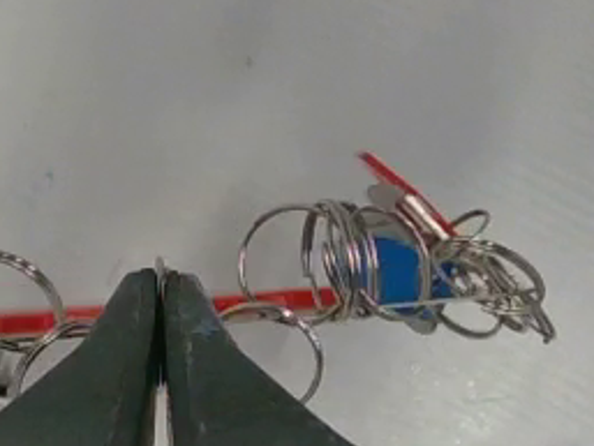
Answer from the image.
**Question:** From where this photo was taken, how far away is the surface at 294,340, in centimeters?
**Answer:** Approx. 28.0 cm.

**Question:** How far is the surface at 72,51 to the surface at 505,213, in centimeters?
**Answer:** Approx. 15.0 cm.

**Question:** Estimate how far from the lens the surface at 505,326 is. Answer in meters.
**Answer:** Approx. 0.295 m.

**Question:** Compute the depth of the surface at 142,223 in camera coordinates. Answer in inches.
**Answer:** Approx. 11.0 in.

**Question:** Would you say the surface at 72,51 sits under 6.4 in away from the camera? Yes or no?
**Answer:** No.

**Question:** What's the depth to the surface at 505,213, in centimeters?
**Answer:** Approx. 30.7 cm.

